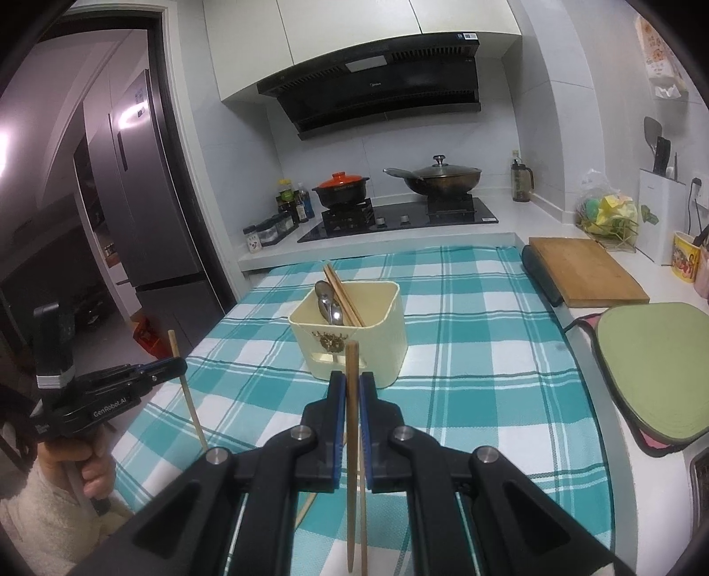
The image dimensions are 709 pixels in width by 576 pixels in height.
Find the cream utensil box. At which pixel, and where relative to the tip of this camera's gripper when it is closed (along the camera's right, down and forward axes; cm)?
[355, 330], offset (0.6, -0.4, 23.4)

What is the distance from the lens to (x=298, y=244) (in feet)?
3.342

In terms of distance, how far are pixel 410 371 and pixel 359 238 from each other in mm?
587

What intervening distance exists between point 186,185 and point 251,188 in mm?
349

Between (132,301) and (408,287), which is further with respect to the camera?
(132,301)

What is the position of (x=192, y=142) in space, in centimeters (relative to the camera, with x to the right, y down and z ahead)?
(-58.1, -60.8, 74.8)

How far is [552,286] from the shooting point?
0.424m

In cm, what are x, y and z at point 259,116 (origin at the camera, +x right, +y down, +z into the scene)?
(-47.2, -98.8, 110.3)

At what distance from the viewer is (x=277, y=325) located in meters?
0.642

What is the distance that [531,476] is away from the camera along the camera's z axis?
0.222 m

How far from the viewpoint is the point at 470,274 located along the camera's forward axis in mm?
646

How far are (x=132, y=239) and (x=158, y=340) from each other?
78.0 centimetres

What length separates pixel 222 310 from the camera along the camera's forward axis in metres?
1.137

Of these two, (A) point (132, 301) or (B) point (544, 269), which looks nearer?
(B) point (544, 269)

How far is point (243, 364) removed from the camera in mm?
545

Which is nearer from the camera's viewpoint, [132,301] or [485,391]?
[485,391]

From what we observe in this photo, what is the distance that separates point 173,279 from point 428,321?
1.232 m

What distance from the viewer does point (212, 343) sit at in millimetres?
636
